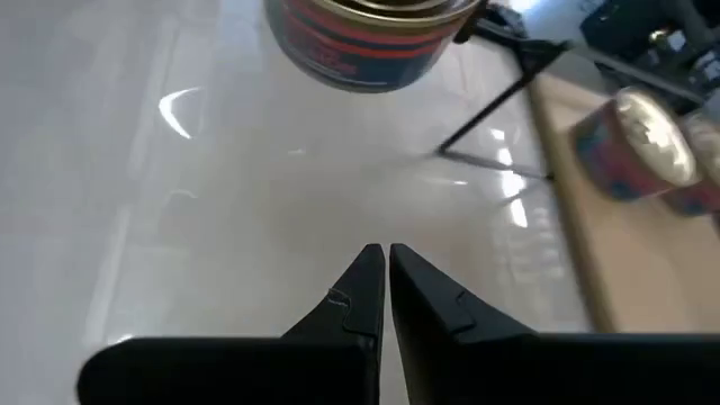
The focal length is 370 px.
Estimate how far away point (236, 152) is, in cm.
32.9
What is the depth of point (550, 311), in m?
0.420
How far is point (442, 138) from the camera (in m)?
0.455
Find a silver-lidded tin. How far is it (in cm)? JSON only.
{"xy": [636, 156], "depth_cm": 25.4}
